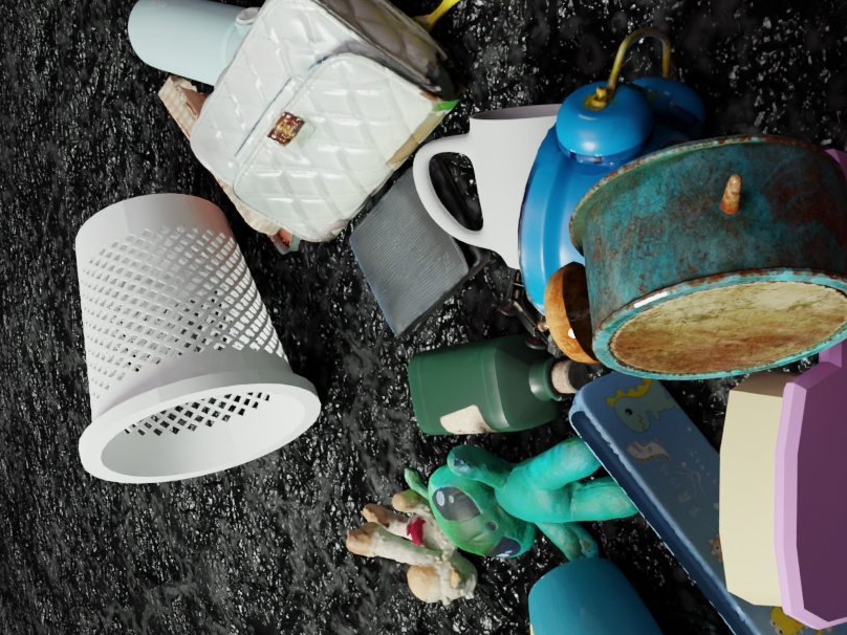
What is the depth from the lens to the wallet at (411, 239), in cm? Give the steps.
Edges: (393, 182), (450, 296)
True span parallel to the image plane ≈ 9.3 cm
Apparent span = √((450 - 393)² + (296 - 182)²) = 127 px
Focal length ≈ 960 px
Distance from the camera = focal length × true span / apparent span = 960 × 9.3 / 127 = 70.3 cm
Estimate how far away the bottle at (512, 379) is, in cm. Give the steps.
Edges: (412, 406), (592, 372)
True span parallel to the image plane ≈ 12.1 cm
Apparent span = √((592 - 412)² + (406 - 372)²) = 183 px
Distance from the camera = focal length × true span / apparent span = 960 × 12.1 / 183 = 63.5 cm
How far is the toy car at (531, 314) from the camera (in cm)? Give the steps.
Edges: (511, 269), (558, 358)
True span parallel to the image plane ≈ 6.4 cm
Apparent span = √((558 - 511)² + (358 - 269)²) = 101 px
Distance from the camera = focal length × true span / apparent span = 960 × 6.4 / 101 = 60.8 cm
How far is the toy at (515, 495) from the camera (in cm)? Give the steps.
Edges: (432, 510), (630, 499)
True span parallel to the image plane ≈ 13.3 cm
Apparent span = √((630 - 432)² + (510 - 499)²) = 198 px
Distance from the camera = focal length × true span / apparent span = 960 × 13.3 / 198 = 64.5 cm
